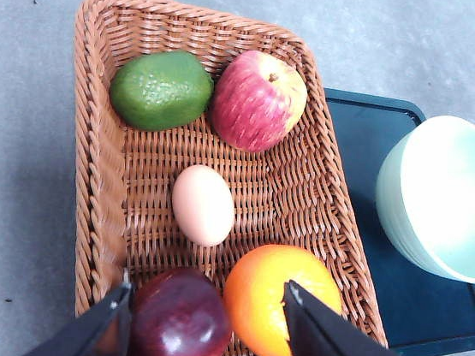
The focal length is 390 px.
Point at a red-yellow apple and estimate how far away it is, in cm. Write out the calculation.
Position in the image: (258, 99)
Edges: (228, 144), (283, 61)
Apparent size = sqrt((283 - 228)**2 + (144 - 61)**2) = 100 px
True size ~ 7.7 cm
Depth = focal length * true size / apparent size = 390 * 7.7 / 100 = 30.0 cm
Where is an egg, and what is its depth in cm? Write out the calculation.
Position in the image: (203, 204)
Edges: (198, 164), (208, 246)
Apparent size = sqrt((208 - 198)**2 + (246 - 164)**2) = 83 px
True size ~ 6.0 cm
Depth = focal length * true size / apparent size = 390 * 6.0 / 83 = 28.2 cm
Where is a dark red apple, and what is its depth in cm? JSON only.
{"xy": [178, 326], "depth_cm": 21.1}
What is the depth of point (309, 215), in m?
0.31
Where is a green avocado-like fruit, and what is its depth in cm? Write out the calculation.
Position in the image: (161, 90)
Edges: (111, 102), (211, 79)
Apparent size = sqrt((211 - 111)**2 + (102 - 79)**2) = 103 px
True size ~ 7.7 cm
Depth = focal length * true size / apparent size = 390 * 7.7 / 103 = 29.2 cm
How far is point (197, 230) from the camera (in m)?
0.27
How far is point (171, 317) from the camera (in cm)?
21.1
